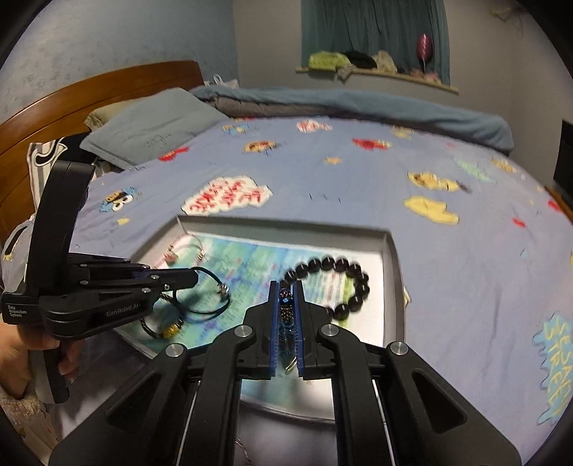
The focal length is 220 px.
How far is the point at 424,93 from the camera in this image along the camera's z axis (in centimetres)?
142.6

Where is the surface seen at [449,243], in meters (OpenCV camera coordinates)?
(0.225, 0.011, 0.237)

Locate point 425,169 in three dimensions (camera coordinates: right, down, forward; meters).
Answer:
(0.346, -0.159, 0.440)

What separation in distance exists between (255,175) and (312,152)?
18.9 centimetres

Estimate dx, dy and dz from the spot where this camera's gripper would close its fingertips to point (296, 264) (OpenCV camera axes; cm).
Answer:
(1.4, -0.4, 11.6)

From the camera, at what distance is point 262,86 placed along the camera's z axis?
6.410 feet

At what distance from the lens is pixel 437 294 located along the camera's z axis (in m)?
0.184

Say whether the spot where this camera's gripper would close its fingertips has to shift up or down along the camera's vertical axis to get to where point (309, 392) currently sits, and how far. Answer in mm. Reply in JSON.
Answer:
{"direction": "down", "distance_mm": 81}

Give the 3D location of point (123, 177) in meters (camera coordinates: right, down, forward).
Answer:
(-0.497, -0.179, 0.538)

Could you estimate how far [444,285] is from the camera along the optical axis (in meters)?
0.190

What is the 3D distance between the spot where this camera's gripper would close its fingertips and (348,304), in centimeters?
8.3

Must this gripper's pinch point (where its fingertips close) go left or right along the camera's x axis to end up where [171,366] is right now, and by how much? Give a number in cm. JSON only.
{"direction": "left", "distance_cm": 3.7}

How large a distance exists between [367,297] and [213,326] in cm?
15.0

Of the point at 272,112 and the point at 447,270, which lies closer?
the point at 447,270

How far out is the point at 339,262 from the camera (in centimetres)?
22.4

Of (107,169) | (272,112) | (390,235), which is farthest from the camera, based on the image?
(272,112)

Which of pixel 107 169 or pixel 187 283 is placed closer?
pixel 187 283

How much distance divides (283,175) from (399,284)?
0.344 meters

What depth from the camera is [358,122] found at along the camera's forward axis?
33.85 inches

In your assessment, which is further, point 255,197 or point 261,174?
point 261,174

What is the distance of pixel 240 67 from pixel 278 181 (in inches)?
89.37

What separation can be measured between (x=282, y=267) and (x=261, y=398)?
0.142 m

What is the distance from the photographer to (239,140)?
2.330 ft

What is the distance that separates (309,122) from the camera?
0.839m

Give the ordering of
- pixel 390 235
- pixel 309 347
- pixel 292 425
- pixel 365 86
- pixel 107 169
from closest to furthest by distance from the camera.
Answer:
pixel 309 347, pixel 292 425, pixel 390 235, pixel 107 169, pixel 365 86

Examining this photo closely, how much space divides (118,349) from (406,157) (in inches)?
27.36

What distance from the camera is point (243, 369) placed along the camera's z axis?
0.062 meters
